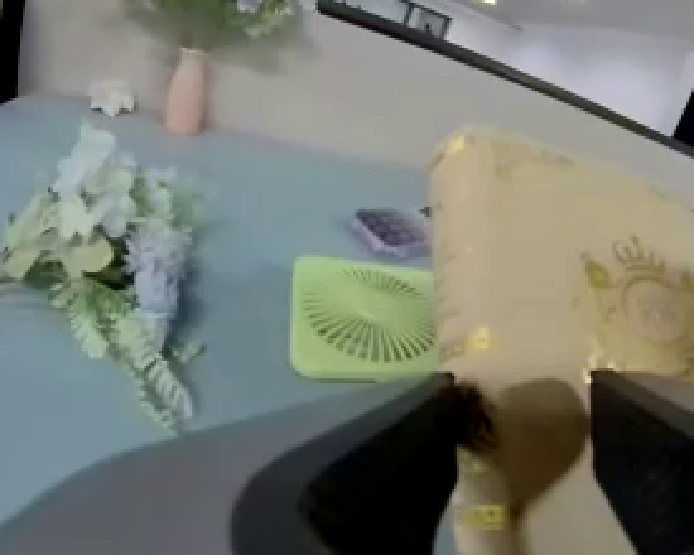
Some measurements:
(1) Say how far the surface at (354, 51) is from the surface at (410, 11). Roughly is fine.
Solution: 6632 mm
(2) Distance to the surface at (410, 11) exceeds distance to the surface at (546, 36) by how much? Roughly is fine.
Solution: 914 mm
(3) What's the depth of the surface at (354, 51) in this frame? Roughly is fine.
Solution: 612 mm
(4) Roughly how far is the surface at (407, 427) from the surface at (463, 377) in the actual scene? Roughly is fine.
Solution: 30 mm
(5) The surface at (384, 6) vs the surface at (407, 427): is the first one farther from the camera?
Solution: yep
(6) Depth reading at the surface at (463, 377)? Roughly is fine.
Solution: 106 mm
